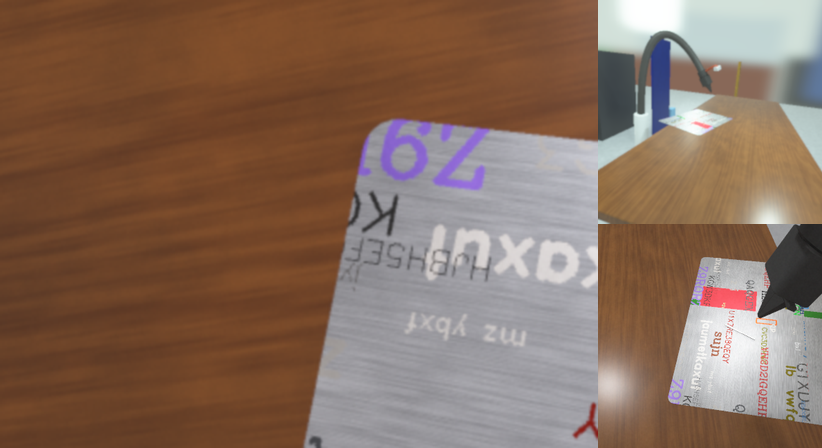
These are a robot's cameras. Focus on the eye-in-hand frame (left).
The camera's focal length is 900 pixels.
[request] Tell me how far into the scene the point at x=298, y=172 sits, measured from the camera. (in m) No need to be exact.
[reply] Roughly 0.37 m from the viewpoint.
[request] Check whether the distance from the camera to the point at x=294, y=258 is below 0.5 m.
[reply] yes
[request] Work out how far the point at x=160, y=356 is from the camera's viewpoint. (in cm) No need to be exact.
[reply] Somewhere near 37 cm.
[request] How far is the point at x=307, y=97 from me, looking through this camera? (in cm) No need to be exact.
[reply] 37 cm from the camera.
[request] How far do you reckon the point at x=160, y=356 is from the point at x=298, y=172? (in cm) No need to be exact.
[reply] Straight line: 9 cm.
